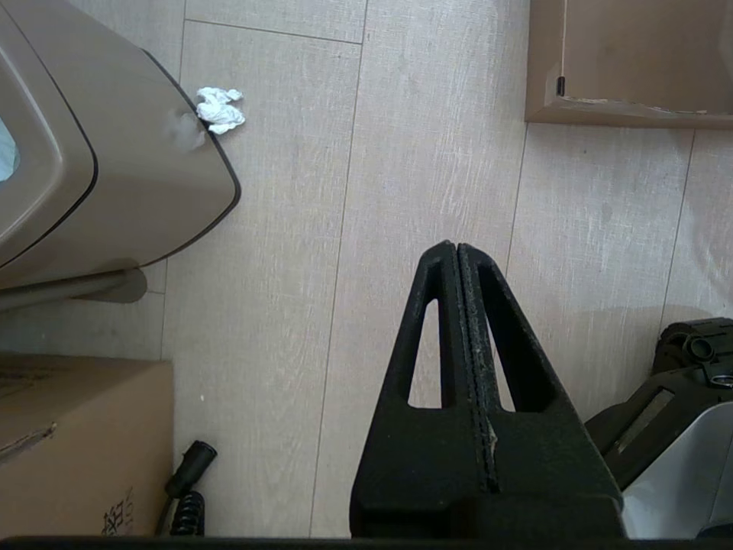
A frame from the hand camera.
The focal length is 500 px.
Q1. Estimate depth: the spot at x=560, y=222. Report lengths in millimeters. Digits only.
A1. 598

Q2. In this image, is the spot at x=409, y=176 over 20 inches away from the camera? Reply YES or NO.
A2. YES.

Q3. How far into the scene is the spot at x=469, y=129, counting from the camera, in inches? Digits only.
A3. 23.4

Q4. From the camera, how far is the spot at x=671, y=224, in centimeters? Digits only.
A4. 58.7

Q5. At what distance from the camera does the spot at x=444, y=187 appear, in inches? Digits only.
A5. 23.8

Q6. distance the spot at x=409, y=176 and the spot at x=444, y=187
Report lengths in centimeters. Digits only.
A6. 4.5

